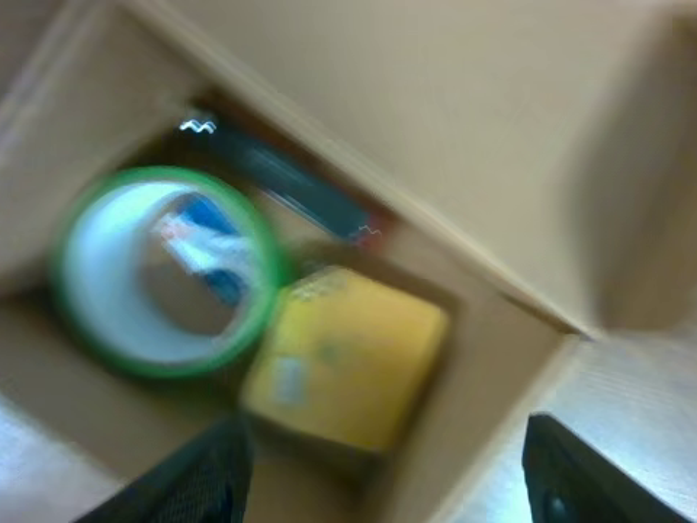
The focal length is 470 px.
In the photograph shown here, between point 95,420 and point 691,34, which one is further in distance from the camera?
point 691,34

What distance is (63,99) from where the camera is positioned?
16.3cm

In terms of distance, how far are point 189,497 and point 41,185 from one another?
0.513ft

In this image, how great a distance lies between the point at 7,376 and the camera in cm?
17.4

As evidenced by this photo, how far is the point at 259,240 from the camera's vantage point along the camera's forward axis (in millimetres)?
204

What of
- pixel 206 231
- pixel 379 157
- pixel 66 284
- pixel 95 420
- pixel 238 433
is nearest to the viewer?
pixel 238 433

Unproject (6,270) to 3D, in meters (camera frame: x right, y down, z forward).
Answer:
(-0.134, 0.004, 0.196)

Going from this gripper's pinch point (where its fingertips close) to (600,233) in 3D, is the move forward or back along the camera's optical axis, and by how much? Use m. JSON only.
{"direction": "forward", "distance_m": 0.060}

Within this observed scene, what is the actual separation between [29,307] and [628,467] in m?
0.308

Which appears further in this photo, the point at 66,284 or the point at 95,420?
the point at 66,284

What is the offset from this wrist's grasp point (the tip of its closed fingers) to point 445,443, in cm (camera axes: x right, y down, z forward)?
(3.3, 4.3, 10.3)

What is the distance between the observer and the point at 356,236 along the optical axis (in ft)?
0.699

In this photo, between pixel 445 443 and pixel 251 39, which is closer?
pixel 251 39

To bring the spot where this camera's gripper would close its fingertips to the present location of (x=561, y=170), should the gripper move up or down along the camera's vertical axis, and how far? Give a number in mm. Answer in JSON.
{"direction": "up", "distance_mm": 66}

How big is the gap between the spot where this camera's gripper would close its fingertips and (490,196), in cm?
9.1

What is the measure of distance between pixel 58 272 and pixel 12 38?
13.8 centimetres

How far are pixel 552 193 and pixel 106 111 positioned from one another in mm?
166

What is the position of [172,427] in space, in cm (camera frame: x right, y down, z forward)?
(-7.4, 7.0, 20.5)

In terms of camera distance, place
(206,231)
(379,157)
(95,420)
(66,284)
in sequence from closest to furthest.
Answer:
1. (379,157)
2. (95,420)
3. (66,284)
4. (206,231)

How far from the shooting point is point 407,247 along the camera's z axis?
9.73 inches

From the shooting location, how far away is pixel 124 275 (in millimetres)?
243

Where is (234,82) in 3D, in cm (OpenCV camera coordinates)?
(-3.6, -5.8, 15.5)

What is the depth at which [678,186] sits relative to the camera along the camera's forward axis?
23.6 cm

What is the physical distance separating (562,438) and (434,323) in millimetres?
157

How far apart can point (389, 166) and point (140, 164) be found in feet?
0.435

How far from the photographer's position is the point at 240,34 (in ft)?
0.506

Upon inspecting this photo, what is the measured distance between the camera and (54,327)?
0.211 m
